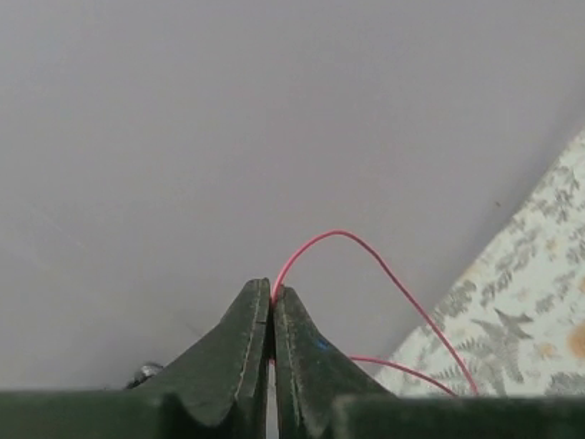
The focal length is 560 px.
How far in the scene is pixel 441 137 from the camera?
610 millimetres

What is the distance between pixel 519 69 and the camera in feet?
2.030

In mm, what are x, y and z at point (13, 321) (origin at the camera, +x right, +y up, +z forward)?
(-261, -95, 513)

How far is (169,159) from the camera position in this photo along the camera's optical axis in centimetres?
52.3

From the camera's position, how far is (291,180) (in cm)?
56.7

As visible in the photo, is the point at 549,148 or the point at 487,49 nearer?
the point at 487,49

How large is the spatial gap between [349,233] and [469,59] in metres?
0.223

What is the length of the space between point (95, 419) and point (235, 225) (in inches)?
20.89

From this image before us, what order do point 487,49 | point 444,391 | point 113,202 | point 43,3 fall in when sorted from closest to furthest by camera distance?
point 43,3 < point 113,202 < point 444,391 < point 487,49

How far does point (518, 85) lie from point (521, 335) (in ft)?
0.901

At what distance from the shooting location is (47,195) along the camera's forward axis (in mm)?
496

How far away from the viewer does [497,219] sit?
25.82 inches

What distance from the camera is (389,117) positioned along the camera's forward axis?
0.584m

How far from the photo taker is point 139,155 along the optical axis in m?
0.513

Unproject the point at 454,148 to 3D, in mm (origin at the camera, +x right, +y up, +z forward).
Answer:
(176, 78, 618)

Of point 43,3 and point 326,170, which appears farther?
point 326,170

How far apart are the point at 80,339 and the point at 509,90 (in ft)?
1.710
